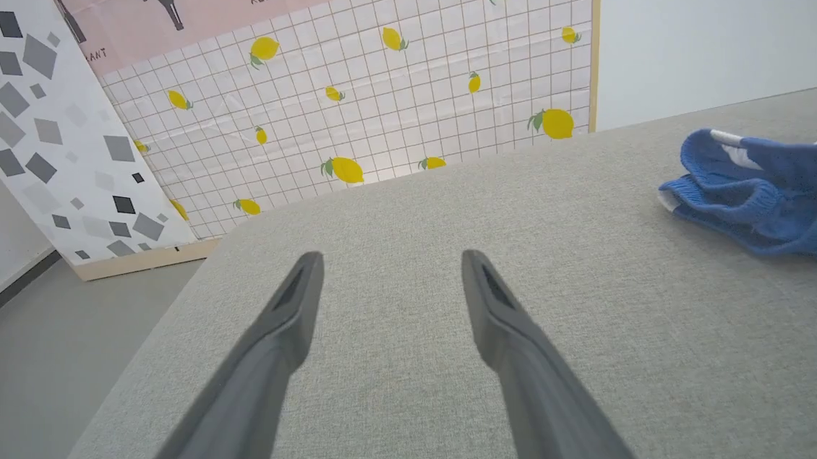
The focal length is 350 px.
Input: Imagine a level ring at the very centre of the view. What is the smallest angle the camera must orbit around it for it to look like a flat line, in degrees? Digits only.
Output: 36
